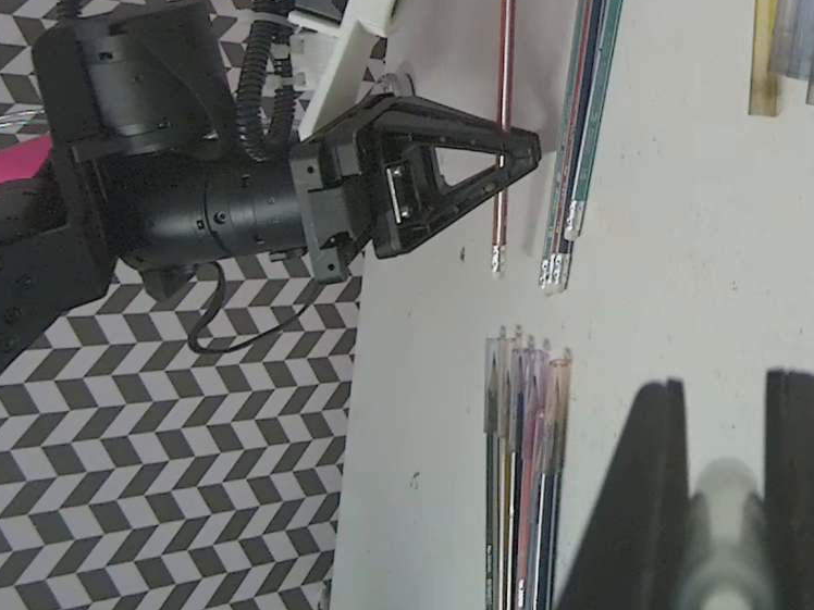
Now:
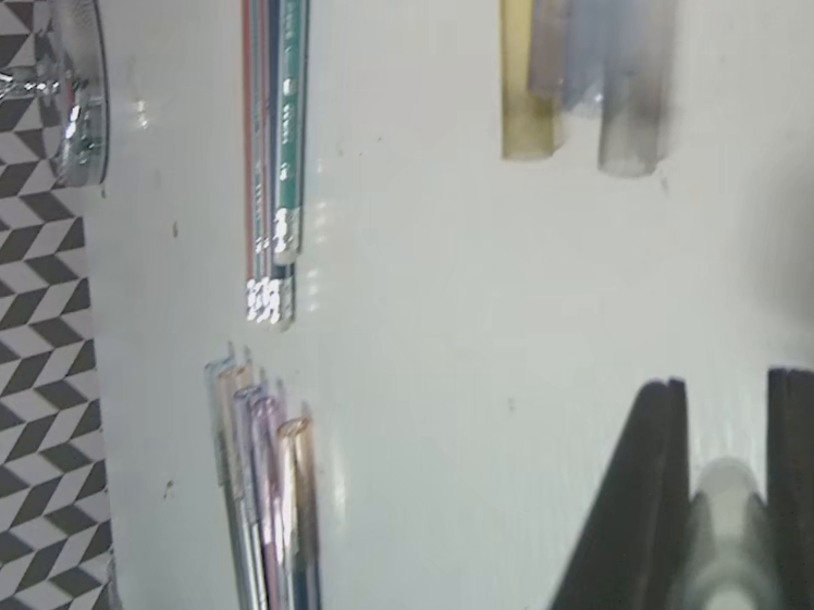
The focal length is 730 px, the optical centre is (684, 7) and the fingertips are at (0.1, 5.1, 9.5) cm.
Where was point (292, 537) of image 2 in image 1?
[548, 452]
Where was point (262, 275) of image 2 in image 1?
[552, 252]
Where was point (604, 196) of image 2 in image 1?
[804, 128]
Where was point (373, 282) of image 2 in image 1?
[636, 233]
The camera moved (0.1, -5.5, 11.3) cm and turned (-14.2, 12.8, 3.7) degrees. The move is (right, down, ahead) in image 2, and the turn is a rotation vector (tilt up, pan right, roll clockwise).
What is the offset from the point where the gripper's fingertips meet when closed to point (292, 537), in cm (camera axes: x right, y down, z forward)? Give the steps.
Match in image 1: (548, 452)
Lens distortion: small
Without the rotation = (548, 452) rotated by (14.2, -12.8, -3.7) degrees = (417, 263)
Shift in y = 263 - 537 = -274 px
Pixels from centre = 263 - 7 = 256 px
Depth = (focal length * move down - pixels from centre * move ahead) / shift = (730 * (-5.5) - 256 * 11.3) / (-274) = (-4015 - 2892.8) / (-274) = -6907.8 / (-274) = 25.2 cm
Right of the camera ≈ -13.7 cm
Down from the camera ≈ 17.2 cm
From the fingertips = (right, down, depth) - fingertips = (-13.7, 17.2, 25.2) - (0.1, 5.1, 9.5) = (-13.8, 12.1, 15.7) cm
Would closing now pinch that exact spot? no
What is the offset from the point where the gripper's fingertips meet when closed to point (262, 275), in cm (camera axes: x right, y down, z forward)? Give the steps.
Match in image 1: (552, 252)
Lens distortion: small
Without the rotation = (552, 252) rotated by (14.2, -12.8, -3.7) degrees = (396, 85)
Shift in y = 85 - 275 = -190 px
Pixels from centre = 85 - 7 = 78 px
Depth = (focal length * move down - pixels from centre * move ahead) / shift = (730 * (-5.5) - 78 * 11.3) / (-190) = (-4015 - 881.4) / (-190) = -4896.4 / (-190) = 25.8 cm
Right of the camera ≈ -15.0 cm
Down from the camera ≈ 8.9 cm
From the fingertips = (right, down, depth) - fingertips = (-15.0, 8.9, 25.8) - (0.1, 5.1, 9.5) = (-15.1, 3.8, 16.3) cm
Would closing now pinch that exact spot? no
